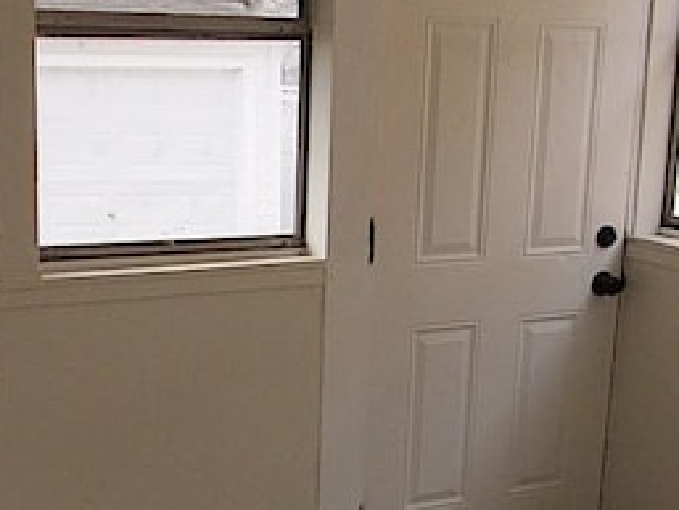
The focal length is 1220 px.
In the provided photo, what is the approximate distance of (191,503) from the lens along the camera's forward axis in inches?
120

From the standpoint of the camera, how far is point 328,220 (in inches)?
122

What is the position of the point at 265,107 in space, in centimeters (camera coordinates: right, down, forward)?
(-19, -37, 309)

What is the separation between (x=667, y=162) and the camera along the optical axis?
3.58 metres

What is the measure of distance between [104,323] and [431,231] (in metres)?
0.94

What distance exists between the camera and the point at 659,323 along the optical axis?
3511mm

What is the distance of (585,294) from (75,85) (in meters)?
1.60

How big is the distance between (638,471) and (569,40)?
125cm

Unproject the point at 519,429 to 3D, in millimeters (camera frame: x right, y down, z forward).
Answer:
(517, 506, 3545)

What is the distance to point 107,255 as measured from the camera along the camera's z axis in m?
2.91

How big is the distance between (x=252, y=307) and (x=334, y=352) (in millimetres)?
268

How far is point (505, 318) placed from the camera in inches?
136

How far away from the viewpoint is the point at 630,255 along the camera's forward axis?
11.8 ft

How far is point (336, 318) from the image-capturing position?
3.15 meters

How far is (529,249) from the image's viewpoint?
345 centimetres

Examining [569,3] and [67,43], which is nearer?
[67,43]

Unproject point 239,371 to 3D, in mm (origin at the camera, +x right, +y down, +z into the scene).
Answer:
(-253, 293, 3043)

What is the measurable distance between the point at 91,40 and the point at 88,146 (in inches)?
9.5

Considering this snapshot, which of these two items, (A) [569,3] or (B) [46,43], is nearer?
(B) [46,43]

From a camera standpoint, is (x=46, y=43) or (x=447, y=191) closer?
(x=46, y=43)

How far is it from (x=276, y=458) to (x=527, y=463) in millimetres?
842
